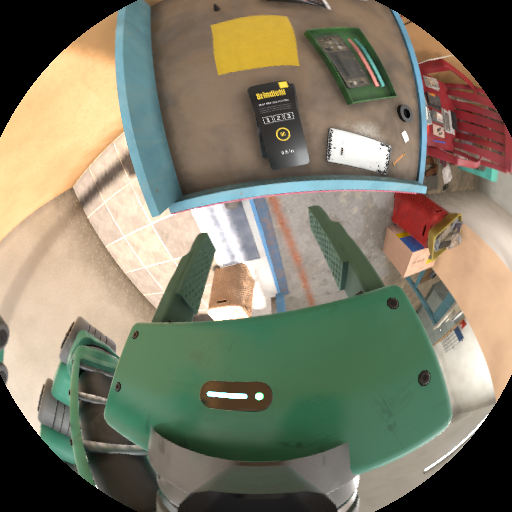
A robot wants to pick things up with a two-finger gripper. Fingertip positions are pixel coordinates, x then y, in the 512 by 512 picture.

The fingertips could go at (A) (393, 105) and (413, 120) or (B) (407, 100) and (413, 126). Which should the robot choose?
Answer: A

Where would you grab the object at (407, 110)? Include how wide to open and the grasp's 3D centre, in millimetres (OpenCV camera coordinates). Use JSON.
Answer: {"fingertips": [[400, 100], [406, 127]], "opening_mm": 66, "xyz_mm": [327, -315, 172]}

